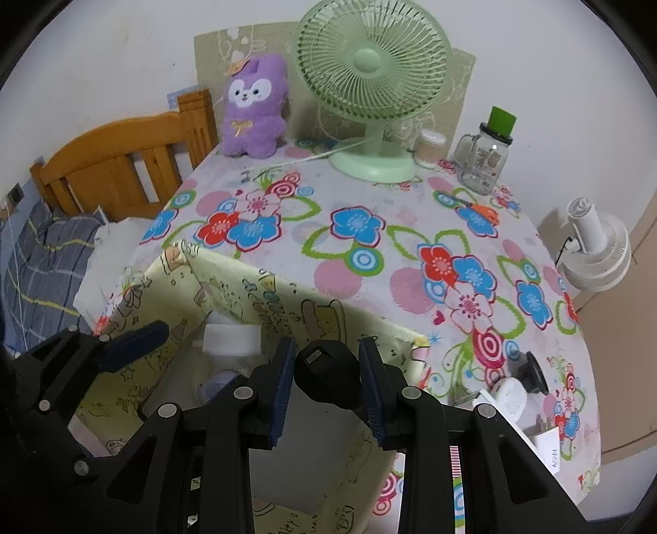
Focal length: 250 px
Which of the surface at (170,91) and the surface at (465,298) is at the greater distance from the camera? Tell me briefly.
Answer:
Looks like the surface at (170,91).
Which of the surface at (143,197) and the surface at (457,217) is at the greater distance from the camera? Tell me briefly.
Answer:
Looks like the surface at (143,197).
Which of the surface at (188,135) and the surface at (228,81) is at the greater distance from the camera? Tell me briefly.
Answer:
Looks like the surface at (188,135).
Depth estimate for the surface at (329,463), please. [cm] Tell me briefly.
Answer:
It's about 16.6 centimetres away.
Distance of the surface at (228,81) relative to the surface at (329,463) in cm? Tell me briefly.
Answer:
62.5 centimetres
